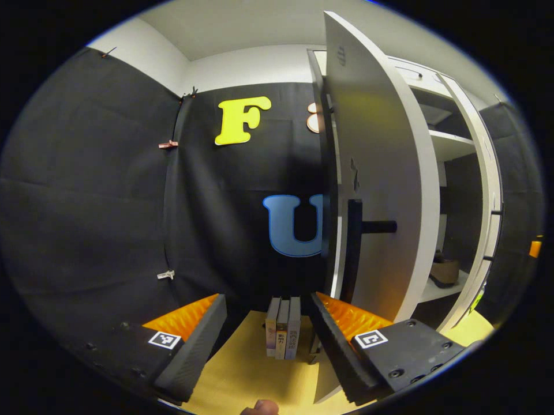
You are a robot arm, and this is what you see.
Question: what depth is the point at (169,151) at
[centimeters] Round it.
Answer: Around 76cm.

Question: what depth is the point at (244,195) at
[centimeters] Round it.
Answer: Around 81cm.

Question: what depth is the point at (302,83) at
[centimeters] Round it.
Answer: Around 81cm.

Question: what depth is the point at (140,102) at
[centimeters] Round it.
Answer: Around 51cm.

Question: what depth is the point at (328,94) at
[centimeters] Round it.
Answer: Around 33cm.

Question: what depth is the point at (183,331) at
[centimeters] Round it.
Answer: Around 7cm.

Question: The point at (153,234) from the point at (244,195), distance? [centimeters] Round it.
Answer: Around 45cm.

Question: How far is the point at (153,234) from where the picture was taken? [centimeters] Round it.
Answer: Around 66cm.

